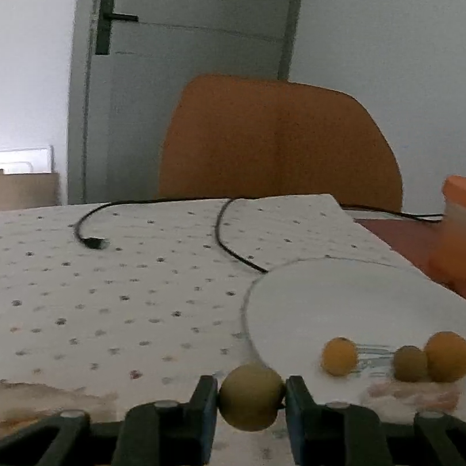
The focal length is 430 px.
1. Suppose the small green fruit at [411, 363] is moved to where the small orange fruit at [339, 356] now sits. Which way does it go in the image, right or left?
left
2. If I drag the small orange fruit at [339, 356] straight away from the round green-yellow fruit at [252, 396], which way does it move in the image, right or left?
right
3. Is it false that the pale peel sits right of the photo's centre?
yes
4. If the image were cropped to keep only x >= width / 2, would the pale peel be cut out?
yes
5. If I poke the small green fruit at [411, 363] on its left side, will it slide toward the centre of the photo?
no
